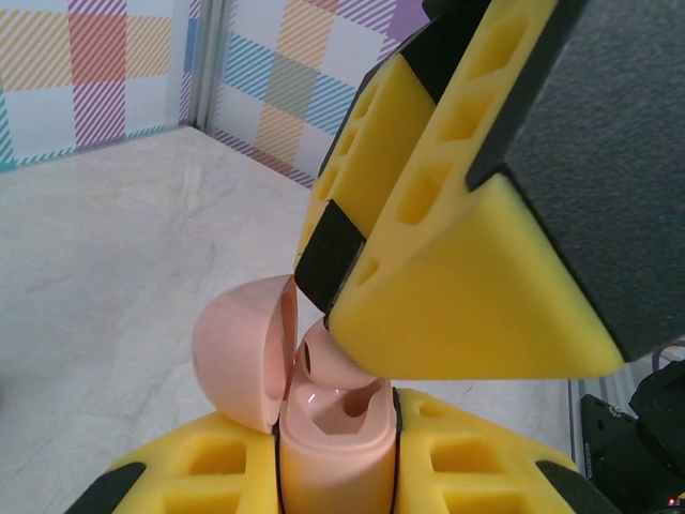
Operator: What is the direct line distance between the point at 425,417 and the point at 182,74?
(A) 79.4 cm
(B) 131.1 cm
Robot: A
Operator: Does the camera see the point at 280,353 from a shorter distance than the point at 182,74?
(A) No
(B) Yes
Robot: B
Operator: Depth-wise, the point at 233,73 or the point at 425,417: which comes first?
(A) the point at 425,417
(B) the point at 233,73
Robot: A
Operator: I want to know how far the point at 328,87 is from the camera.
(A) 35.6 cm
(B) 18.1 cm
(C) 70.1 cm
(D) 9.2 cm
Robot: C
Operator: I'm trying to tell which is farther from the camera, the point at 141,258 or the point at 421,59.
(A) the point at 421,59
(B) the point at 141,258
Robot: B
